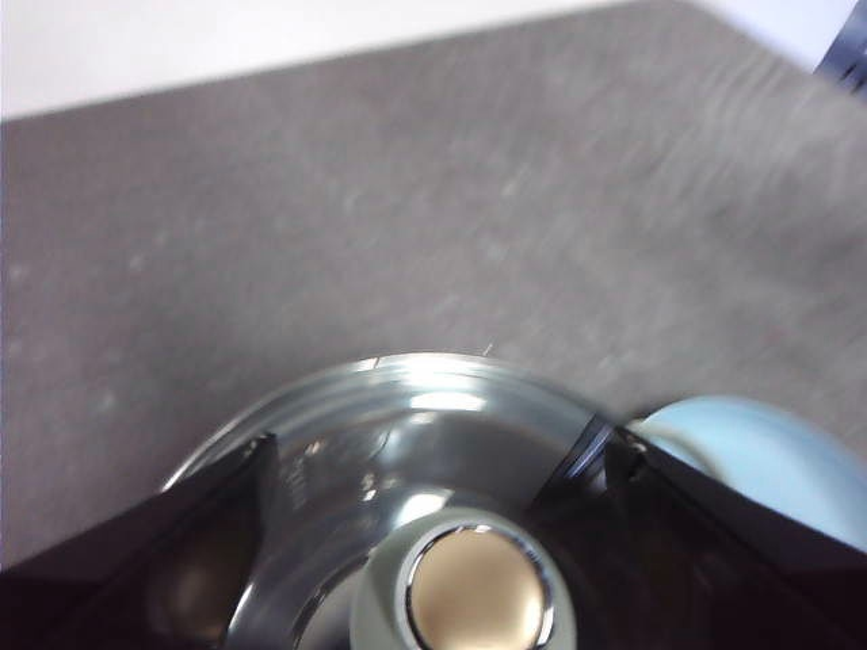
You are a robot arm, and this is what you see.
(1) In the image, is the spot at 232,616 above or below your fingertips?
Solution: Below.
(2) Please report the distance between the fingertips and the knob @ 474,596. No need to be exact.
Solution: 0.06 m.
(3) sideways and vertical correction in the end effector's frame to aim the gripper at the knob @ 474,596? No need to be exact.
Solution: 0.01 m right / 0.06 m down.
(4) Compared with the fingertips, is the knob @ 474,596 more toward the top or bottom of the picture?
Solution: Bottom.
